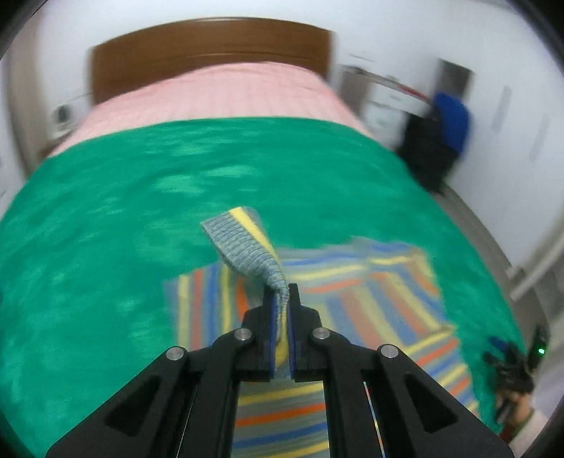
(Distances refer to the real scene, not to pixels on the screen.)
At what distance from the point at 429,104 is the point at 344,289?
6.318 ft

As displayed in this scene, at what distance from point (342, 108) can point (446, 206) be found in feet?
4.75

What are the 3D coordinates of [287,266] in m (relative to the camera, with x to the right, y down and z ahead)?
(0.009, 0.059, 0.348)

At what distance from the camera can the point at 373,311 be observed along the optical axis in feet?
0.99

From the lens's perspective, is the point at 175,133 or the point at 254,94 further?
the point at 254,94

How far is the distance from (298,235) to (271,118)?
0.63 m

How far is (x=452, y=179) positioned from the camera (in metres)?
1.80

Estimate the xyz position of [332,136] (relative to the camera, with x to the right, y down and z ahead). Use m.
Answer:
(0.190, -0.351, 0.771)

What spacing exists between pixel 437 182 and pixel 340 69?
53.79 inches

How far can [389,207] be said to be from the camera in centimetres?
49.4

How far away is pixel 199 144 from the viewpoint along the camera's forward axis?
1.981 feet

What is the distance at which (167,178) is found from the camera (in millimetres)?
469

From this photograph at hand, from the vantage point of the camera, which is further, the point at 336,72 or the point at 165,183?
the point at 336,72

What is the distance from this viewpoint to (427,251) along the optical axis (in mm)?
402

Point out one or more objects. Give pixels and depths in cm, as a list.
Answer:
- striped knit sweater (370, 293): 32.3 cm

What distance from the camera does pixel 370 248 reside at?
1.288 feet

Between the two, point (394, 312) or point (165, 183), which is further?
point (165, 183)

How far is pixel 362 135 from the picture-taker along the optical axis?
0.88 metres
